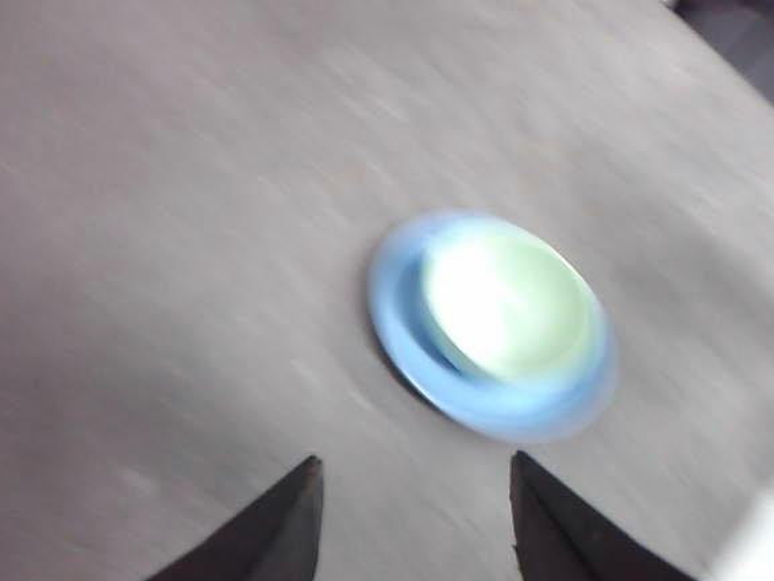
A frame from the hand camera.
[INFO] the blue plate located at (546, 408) forward distance from tips along the gripper's pointing direction: 32.5 cm
[INFO] the blue plate left-right offset from the fingertips: right 9.9 cm
[INFO] tool tip to the green bowl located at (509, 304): 41.1 cm
